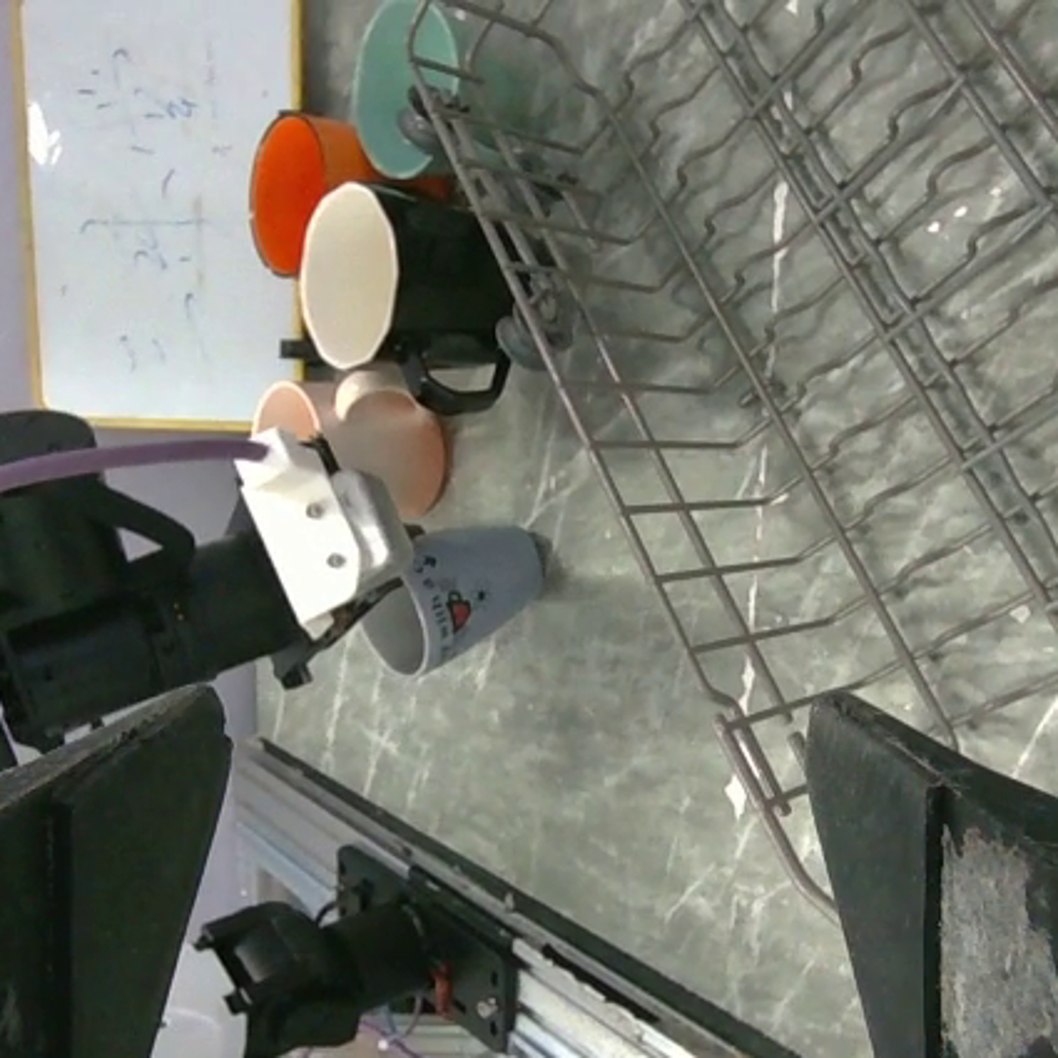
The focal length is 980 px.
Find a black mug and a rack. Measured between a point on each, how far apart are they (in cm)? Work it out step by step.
Black mug: at (399, 285), depth ≈ 43.1 cm
Rack: at (919, 441), depth ≈ 37.6 cm
Offset across the image ≈ 22.3 cm
Depth offset = 43.1 − 37.6 = 5.5 cm
Total distance = √(offset across the image² + depth offset²) = √(22.3² + 5.5²) = 23.0 cm
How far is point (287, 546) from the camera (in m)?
0.360
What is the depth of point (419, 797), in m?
0.665
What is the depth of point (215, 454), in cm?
32.4
